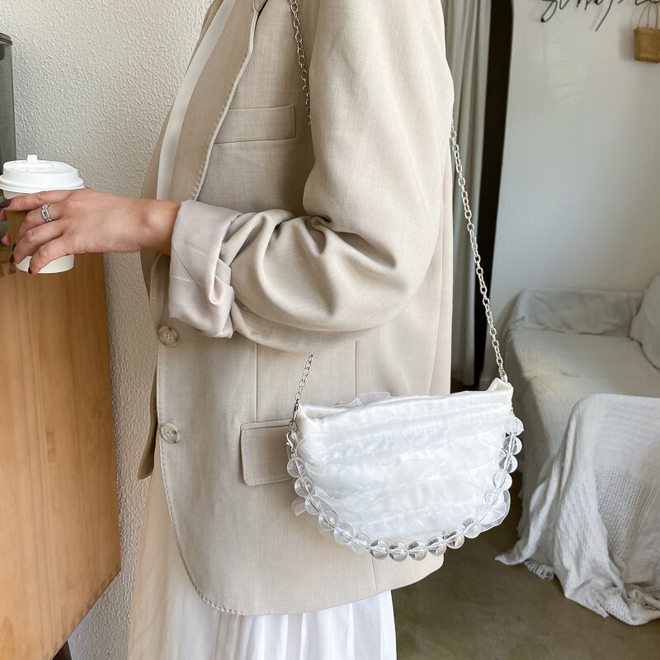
Estimate how far from the lens the sleeve cuff is.
99.9 centimetres.
What distance is there between the sleeve cuff at (201,269) and the spot at (182,261)?
2.3 centimetres.
How distant is the spot at (383,200) from the spot at (189,264)?
20.7 centimetres.
For this image, is the spot at (182,261) less than 60 centimetres away from the camera? (yes/no)
No.
